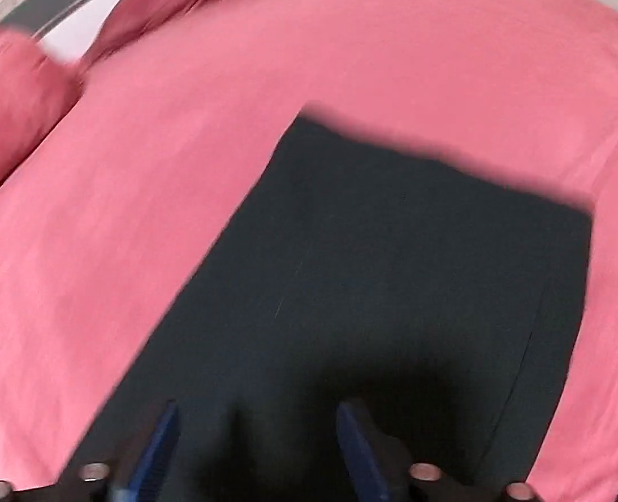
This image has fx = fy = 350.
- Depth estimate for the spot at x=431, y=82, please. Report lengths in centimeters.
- 28.1 cm
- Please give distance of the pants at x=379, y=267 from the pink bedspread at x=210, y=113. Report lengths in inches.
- 10.2 in
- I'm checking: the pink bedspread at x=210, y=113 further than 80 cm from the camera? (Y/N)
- N
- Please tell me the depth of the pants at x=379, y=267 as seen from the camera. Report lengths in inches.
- 7.5 in
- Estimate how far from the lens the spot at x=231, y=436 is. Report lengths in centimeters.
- 15.8 cm
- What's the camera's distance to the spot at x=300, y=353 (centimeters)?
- 17.4 cm
